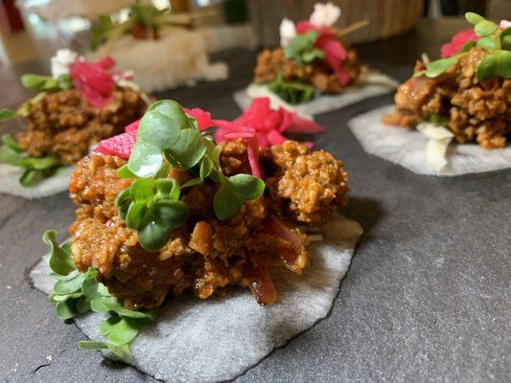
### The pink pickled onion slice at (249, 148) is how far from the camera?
19.7 centimeters.

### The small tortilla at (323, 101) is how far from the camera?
31.8 centimeters.

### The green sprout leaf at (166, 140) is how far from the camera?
17.1 centimeters.

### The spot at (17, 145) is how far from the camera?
28.7 centimeters.

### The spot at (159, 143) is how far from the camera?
17.1 centimeters.

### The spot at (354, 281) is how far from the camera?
19.3 centimeters.

